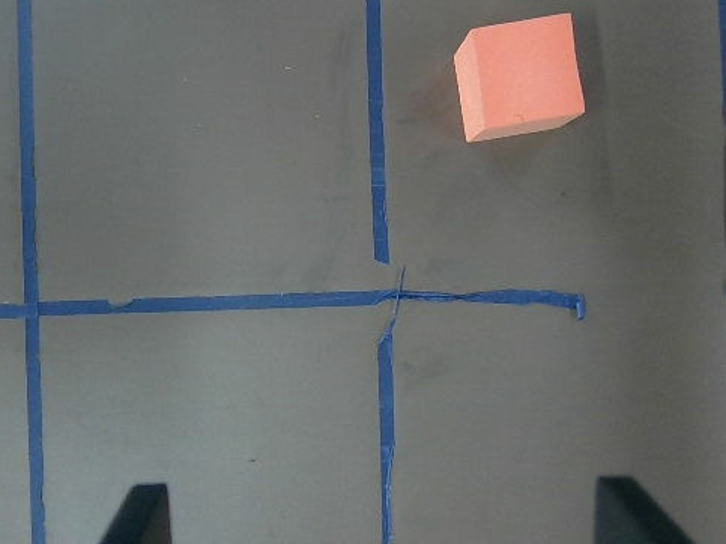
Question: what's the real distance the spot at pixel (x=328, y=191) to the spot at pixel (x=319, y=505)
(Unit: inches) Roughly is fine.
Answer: About 8 in.

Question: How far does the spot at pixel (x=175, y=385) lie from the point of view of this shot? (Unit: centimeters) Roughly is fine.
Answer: I'd say 47 cm.

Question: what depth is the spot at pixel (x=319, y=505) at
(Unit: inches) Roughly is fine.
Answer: That's 19 in.

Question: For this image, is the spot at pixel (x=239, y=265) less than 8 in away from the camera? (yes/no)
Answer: No.

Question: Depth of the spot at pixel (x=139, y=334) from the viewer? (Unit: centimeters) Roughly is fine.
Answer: 47 cm.

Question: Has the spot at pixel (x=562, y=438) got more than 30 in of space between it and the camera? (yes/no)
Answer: No.

